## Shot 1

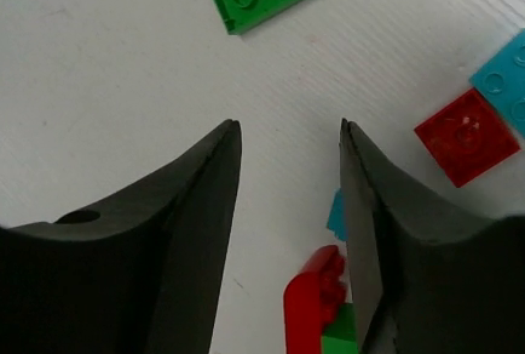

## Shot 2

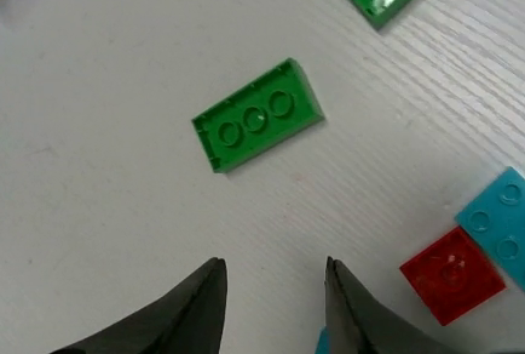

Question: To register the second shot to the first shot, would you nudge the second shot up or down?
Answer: up

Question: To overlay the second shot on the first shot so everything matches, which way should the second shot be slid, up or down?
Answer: up

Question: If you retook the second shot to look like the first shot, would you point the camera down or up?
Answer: down

